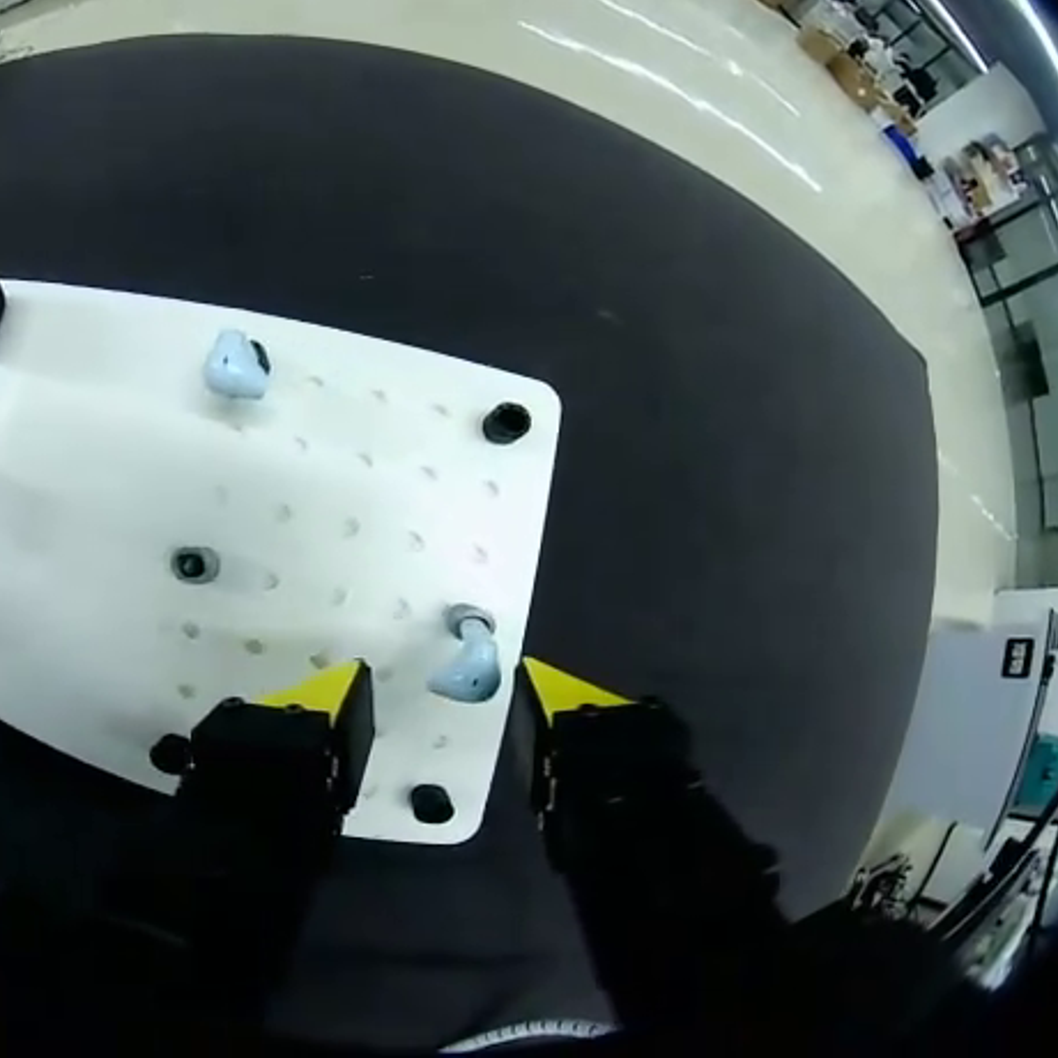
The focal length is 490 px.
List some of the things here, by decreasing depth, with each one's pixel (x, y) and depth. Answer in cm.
1. black cylindrical knob: [502, 424]; 14.7 cm
2. black cylindrical knob: [431, 803]; 12.5 cm
3. black cylindrical knob: [171, 755]; 10.8 cm
4. light blue plastic part: [474, 675]; 10.6 cm
5. light blue plastic part: [233, 366]; 10.4 cm

